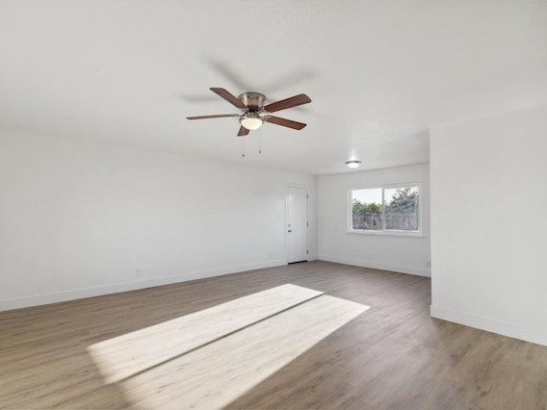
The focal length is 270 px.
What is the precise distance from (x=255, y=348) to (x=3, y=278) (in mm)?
3800

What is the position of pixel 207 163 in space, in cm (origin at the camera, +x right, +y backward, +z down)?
(-148, -605, -93)

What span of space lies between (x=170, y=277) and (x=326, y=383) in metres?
3.98

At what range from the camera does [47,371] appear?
2.33 m

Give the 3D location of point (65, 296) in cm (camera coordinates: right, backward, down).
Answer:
(-330, -419, 146)

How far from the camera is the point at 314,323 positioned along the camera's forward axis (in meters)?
3.51

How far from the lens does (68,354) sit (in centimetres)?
262

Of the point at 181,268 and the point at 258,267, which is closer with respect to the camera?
the point at 181,268

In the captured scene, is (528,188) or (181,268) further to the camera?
(181,268)

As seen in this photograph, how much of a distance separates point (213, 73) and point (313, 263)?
20.8 ft

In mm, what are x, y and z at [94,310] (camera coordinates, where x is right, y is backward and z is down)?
(-2579, -3836, 1520)

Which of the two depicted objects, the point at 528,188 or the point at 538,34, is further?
the point at 528,188

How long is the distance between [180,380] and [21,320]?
2.76m

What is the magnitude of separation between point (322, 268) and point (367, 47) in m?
5.81

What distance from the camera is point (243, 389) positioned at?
216cm

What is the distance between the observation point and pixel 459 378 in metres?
2.40

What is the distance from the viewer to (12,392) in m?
2.03

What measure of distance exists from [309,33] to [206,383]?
2.76 meters

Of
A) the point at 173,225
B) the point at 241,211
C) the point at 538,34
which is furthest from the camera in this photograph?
the point at 241,211

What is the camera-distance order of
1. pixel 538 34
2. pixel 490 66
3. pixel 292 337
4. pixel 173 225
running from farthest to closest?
1. pixel 173 225
2. pixel 292 337
3. pixel 490 66
4. pixel 538 34

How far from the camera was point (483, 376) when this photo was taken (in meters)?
2.45

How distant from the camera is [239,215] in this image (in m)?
6.60

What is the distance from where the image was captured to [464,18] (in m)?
1.77
